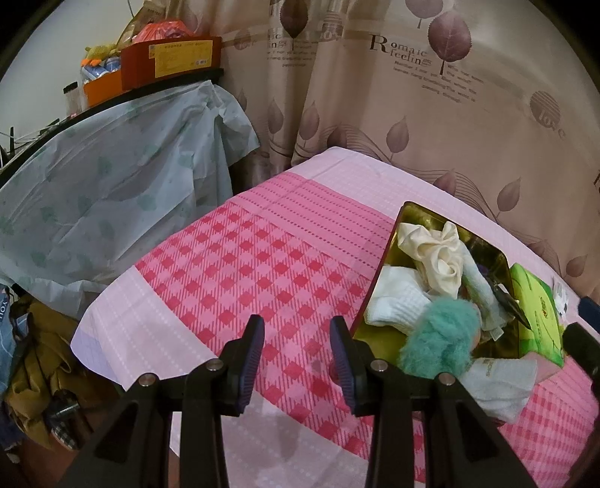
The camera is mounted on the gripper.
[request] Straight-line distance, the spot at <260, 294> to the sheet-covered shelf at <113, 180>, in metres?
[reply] 0.566 m
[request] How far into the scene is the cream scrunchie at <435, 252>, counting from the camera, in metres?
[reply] 0.178 m
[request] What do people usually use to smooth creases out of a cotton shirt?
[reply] A hot iron
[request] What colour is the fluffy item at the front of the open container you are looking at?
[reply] Teal green
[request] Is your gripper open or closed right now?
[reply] My gripper is open, with a clear gap between its fingers.
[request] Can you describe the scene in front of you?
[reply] I see a table with a checked cloth, and on it an open container holding several soft, bundled items, with a packet beside it. A printed curtain hangs behind the table. To the left is a piece of furniture draped with a pale sheet, with boxes on top and a heap of fabric on the floor nearby.
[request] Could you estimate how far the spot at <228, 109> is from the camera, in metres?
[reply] 0.619 m
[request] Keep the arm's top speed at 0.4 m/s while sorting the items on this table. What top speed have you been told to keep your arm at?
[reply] My arm's top speed is set at 0.4 m/s.
